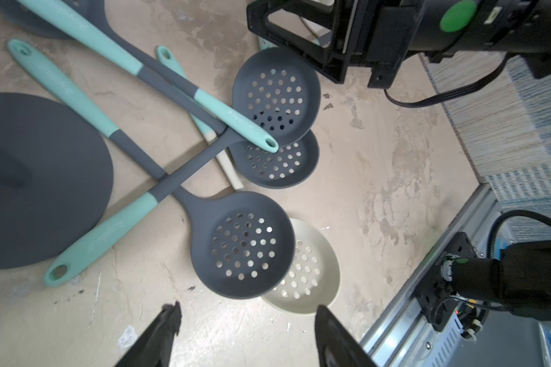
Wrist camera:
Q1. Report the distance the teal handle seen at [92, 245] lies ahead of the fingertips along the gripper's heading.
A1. 8.2 cm.

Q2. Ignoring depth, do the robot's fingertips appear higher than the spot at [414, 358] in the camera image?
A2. Yes.

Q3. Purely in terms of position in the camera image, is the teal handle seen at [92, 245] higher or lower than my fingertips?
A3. Higher.

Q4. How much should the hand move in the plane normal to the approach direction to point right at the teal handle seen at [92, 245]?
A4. Left by 12.8 cm / down by 3.3 cm.

